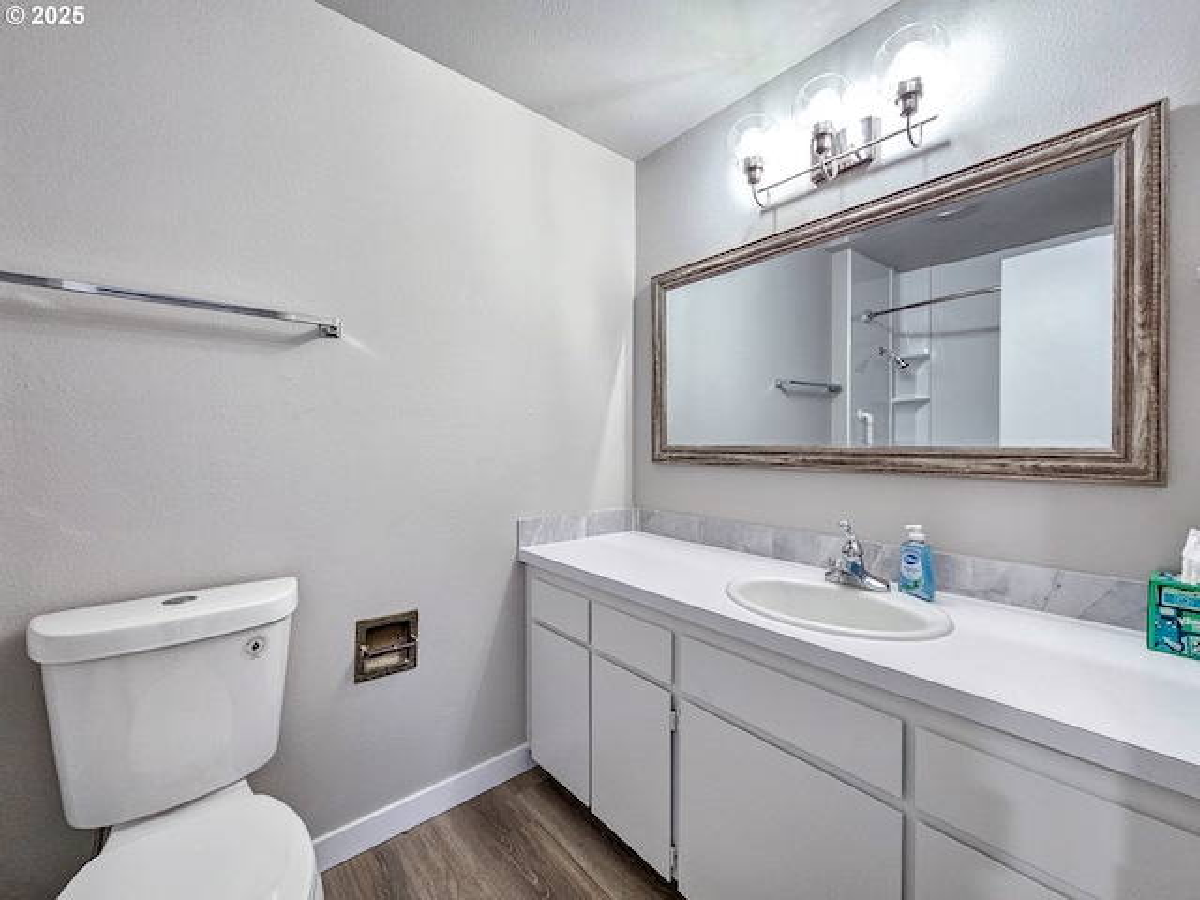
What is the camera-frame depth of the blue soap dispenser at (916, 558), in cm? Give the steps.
Edge pixels: (916, 524), (916, 597)
True span parallel to the image plane ≈ 17.4 cm
Apparent span = 597 - 524 = 73 px
Focal length ≈ 510 px
Distance = focal length * true span / apparent span = 510 * 17.4 / 73 = 121.6 cm
